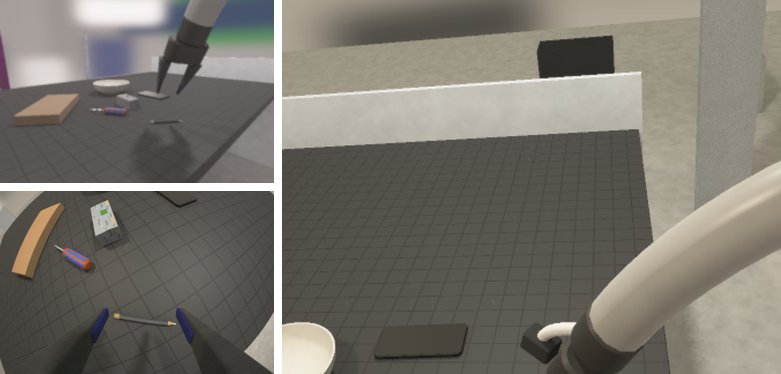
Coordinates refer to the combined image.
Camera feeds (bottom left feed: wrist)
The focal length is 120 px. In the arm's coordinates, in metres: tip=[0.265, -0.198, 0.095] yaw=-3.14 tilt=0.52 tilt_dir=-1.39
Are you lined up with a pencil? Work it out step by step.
Pencil: at (143, 320)
Going straight down, the gripper lands at: (147, 313)
Offset right in the picture ≈ -0.006 m
Offset up in the picture ≈ -0.011 m
Picture right, in the arm's axes = (cos(yaw), sin(yaw)) = (cos(-3.14), sin(-3.14)) = (-1.000, -0.002)
Picture up, in the arm's axes = (-sin(yaw), cos(yaw)) = (0.002, -1.000)
Move = offset right * picture right + offset up * picture up = -0.006 * (-1.000, -0.002) + (-0.011) * (0.002, -1.000) = (0.006, 0.011) m
New position = tip + move = (0.265, -0.198) + (0.006, 0.011) = (0.271, -0.187) m
Distance to move = sqrt(0.006^2 + 0.011^2) = 0.013 m
Lined up (within 0.02 m)? 0.013 < 0.02, so yes
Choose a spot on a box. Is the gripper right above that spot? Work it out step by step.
Box: at (105, 224)
Going straight down, the gripper lands at: (147, 313)
Offset right in the picture ≈ -0.072 m
Offset up in the picture ≈ 0.150 m
Picture right, in the arm's axes = (cos(yaw), sin(yaw)) = (cos(-3.14), sin(-3.14)) = (-1.000, -0.002)
Picture up, in the arm's axes = (-sin(yaw), cos(yaw)) = (0.002, -1.000)
Move = offset right * picture right + offset up * picture up = -0.072 * (-1.000, -0.002) + 0.150 * (0.002, -1.000) = (0.072, -0.150) m
New position = tip + move = (0.265, -0.198) + (0.072, -0.150) = (0.337, -0.348) m
Distance to move = sqrt(0.072^2 + (-0.150)^2) = 0.166 m
Lined up (within 0.02 m)? 0.166 >= 0.02, so no
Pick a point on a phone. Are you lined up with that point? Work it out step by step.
Phone: at (171, 192)
Going straight down, the gripper lands at: (147, 313)
Offset right in the picture ≈ 0.070 m
Offset up in the picture ≈ 0.285 m
Picture right, in the arm's axes = (cos(yaw), sin(yaw)) = (cos(-3.14), sin(-3.14)) = (-1.000, -0.002)
Picture up, in the arm's axes = (-sin(yaw), cos(yaw)) = (0.002, -1.000)
Move = offset right * picture right + offset up * picture up = 0.070 * (-1.000, -0.002) + 0.285 * (0.002, -1.000) = (-0.069, -0.285) m
New position = tip + move = (0.265, -0.198) + (-0.069, -0.285) = (0.196, -0.483) m
Distance to move = sqrt((-0.069)^2 + (-0.285)^2) = 0.293 m
Lined up (within 0.02 m)? 0.293 >= 0.02, so no
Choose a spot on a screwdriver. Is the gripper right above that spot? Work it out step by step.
Screwdriver: at (76, 258)
Going straight down, the gripper lands at: (147, 313)
Offset right in the picture ≈ -0.131 m
Offset up in the picture ≈ 0.093 m
Picture right, in the arm's axes = (cos(yaw), sin(yaw)) = (cos(-3.14), sin(-3.14)) = (-1.000, -0.002)
Picture up, in the arm's axes = (-sin(yaw), cos(yaw)) = (0.002, -1.000)
Move = offset right * picture right + offset up * picture up = -0.131 * (-1.000, -0.002) + 0.093 * (0.002, -1.000) = (0.131, -0.093) m
New position = tip + move = (0.265, -0.198) + (0.131, -0.093) = (0.396, -0.291) m
Distance to move = sqrt(0.131^2 + (-0.093)^2) = 0.161 m
Lined up (within 0.02 m)? 0.161 >= 0.02, so no
